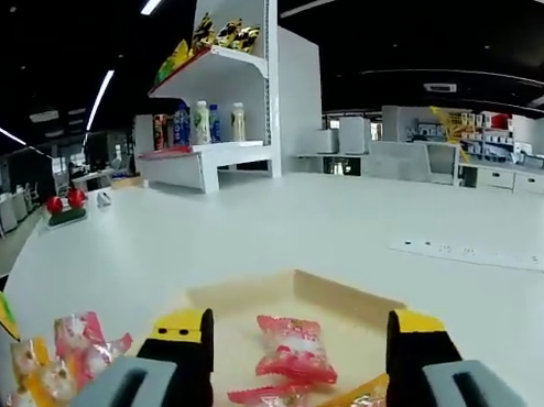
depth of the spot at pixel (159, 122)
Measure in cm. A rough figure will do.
114 cm
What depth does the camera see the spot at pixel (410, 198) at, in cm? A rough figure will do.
53 cm
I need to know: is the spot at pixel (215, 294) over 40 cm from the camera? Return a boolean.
False
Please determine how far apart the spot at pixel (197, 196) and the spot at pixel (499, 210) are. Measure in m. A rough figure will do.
0.88 m
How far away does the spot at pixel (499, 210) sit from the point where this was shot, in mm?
363 mm
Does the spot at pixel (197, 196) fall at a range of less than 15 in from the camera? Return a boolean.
False
